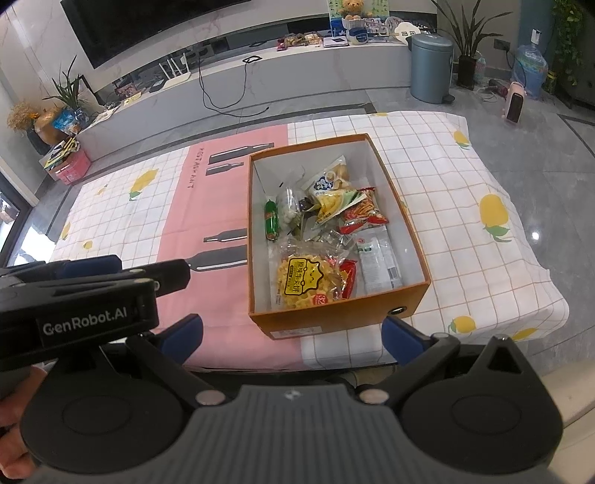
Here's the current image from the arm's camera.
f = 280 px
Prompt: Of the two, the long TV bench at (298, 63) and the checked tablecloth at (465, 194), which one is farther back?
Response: The long TV bench

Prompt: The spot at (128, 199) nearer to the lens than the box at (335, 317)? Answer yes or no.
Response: No

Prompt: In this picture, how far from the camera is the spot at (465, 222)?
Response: Roughly 17.1 in

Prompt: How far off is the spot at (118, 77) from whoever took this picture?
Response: Roughly 58.4 in

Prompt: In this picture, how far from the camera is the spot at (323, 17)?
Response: Roughly 52.5 in

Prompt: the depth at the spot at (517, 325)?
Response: Roughly 13.4 in

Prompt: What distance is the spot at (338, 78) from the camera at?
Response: Roughly 56.2 in

